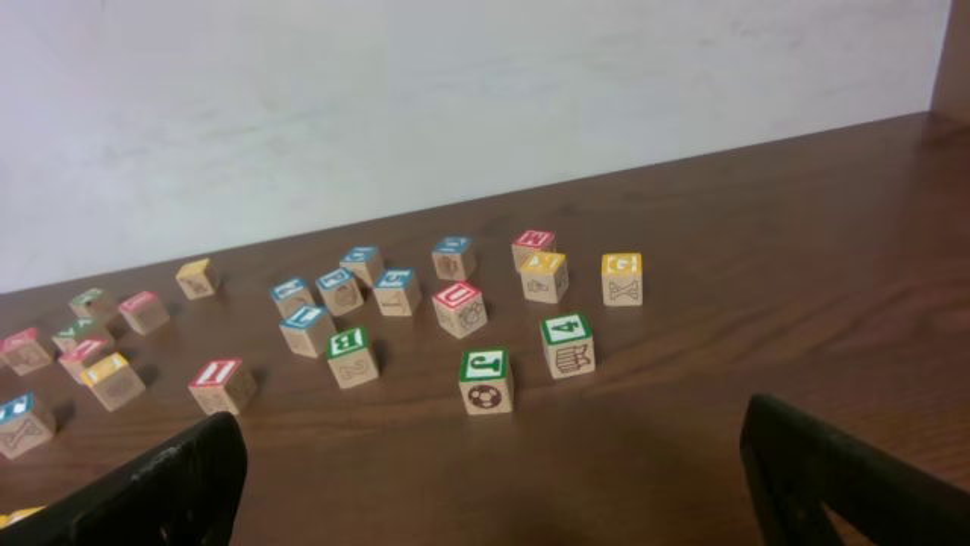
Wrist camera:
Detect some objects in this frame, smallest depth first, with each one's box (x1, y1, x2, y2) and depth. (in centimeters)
wooden alphabet block: [459, 349, 514, 416]; 30.7 cm
wooden alphabet block: [541, 312, 596, 379]; 32.2 cm
wooden alphabet block: [189, 358, 256, 416]; 35.6 cm
wooden alphabet block: [327, 328, 379, 388]; 35.6 cm
wooden alphabet block: [602, 253, 644, 306]; 37.5 cm
wooden alphabet block: [432, 282, 488, 338]; 38.0 cm
wooden alphabet block: [82, 353, 146, 411]; 39.2 cm
wooden alphabet block: [280, 305, 336, 358]; 39.3 cm
wooden alphabet block: [520, 252, 568, 303]; 39.8 cm
wooden alphabet block: [374, 268, 421, 317]; 42.3 cm
wooden alphabet block: [512, 231, 556, 271]; 44.0 cm
wooden alphabet block: [317, 267, 364, 315]; 44.3 cm
wooden alphabet block: [271, 278, 315, 318]; 44.4 cm
wooden alphabet block: [432, 237, 476, 281]; 45.2 cm
wooden alphabet block: [0, 328, 56, 376]; 46.5 cm
wooden alphabet block: [340, 246, 385, 288]; 47.3 cm
wooden alphabet block: [118, 291, 170, 335]; 48.6 cm
wooden alphabet block: [70, 288, 118, 325]; 52.2 cm
wooden alphabet block: [176, 258, 220, 300]; 52.6 cm

